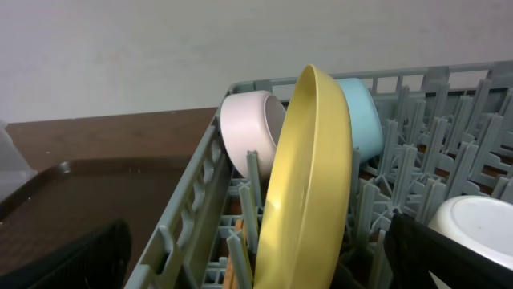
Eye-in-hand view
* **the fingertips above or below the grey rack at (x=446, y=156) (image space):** below
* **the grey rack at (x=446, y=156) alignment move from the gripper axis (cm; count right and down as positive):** [25.4, 8.8]
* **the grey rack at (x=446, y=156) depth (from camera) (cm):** 34.3
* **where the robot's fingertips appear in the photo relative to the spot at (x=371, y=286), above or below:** above
